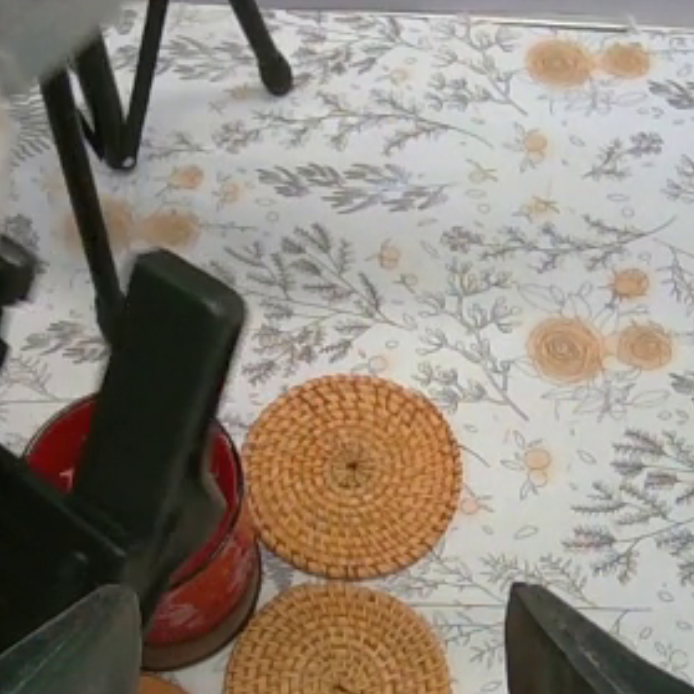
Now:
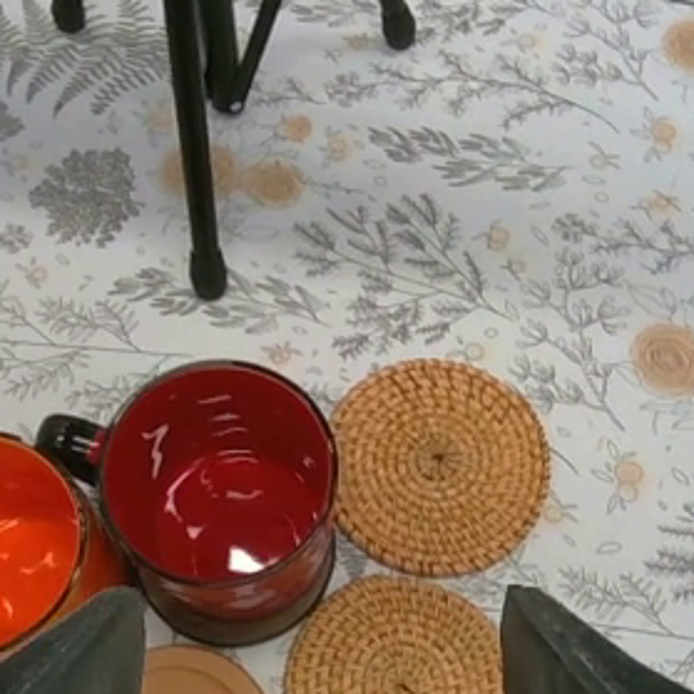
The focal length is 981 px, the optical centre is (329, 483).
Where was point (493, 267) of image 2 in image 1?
[388, 283]
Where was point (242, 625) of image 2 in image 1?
[179, 647]
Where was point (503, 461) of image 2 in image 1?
[415, 462]
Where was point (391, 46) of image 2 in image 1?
[272, 92]
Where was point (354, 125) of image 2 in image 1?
[243, 168]
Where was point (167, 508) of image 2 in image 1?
hidden
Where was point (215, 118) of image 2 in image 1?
[109, 175]
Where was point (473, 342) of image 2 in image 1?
[376, 354]
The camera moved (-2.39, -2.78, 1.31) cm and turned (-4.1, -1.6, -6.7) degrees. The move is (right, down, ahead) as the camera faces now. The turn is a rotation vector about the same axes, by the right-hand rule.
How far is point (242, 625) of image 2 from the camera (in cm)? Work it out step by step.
In image 1: (179, 647)
Lens distortion: small
Without the rotation = (179, 647) rotated by (4.1, 1.6, 6.7) degrees = (194, 558)
Parallax in y = 558 − 625 = -67 px
Pixels from centre = 558 − 483 = 75 px
Depth = (focal length × move down − pixels from centre × move ahead) ÷ parallax = (981 × (-2.78) − 75 × 1.31) ÷ (-67) = (-2727.18 − 98.25) ÷ (-67) = -2825.43 ÷ (-67) = 42.2 cm
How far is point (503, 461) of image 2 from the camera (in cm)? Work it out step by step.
In image 1: (415, 462)
Lens distortion: small
Without the rotation = (415, 462) rotated by (4.1, 1.6, 6.7) degrees = (449, 403)
Parallax in y = 403 − 461 = -58 px
Pixels from centre = 403 − 483 = -80 px
Depth = (focal length × move down − pixels from centre × move ahead) ÷ parallax = (981 × (-2.78) − (-80) × 1.31) ÷ (-58) = (-2727.18 − (-104.8)) ÷ (-58) = -2622.38 ÷ (-58) = 45.2 cm
